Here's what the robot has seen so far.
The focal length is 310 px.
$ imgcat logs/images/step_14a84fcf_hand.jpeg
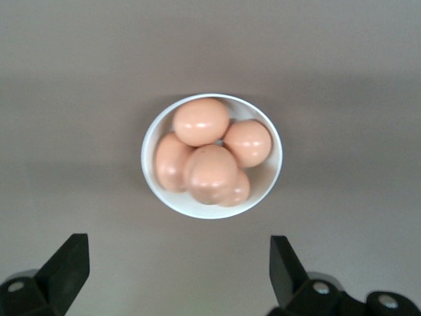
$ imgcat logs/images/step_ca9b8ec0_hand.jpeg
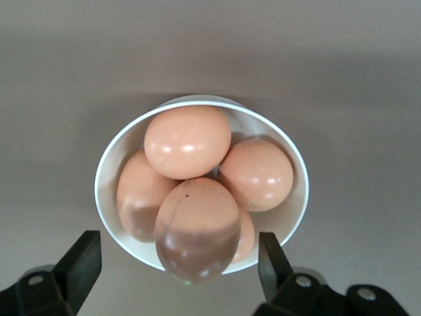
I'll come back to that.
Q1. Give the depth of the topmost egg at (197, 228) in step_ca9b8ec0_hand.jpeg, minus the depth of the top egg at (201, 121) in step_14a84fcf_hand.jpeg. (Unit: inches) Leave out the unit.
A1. -4.0

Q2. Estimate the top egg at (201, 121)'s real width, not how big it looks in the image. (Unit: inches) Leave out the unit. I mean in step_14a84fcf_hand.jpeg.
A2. 1.8

